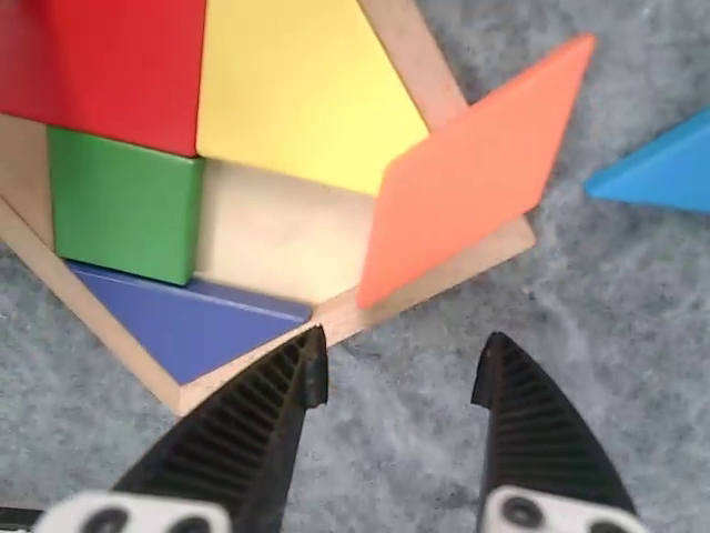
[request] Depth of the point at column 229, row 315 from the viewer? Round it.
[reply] 6 inches
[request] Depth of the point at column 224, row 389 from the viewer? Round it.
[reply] 4 inches
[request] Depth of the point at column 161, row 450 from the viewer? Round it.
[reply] 3 inches
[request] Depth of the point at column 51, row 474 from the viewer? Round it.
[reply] 8 inches
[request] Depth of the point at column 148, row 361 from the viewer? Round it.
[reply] 7 inches
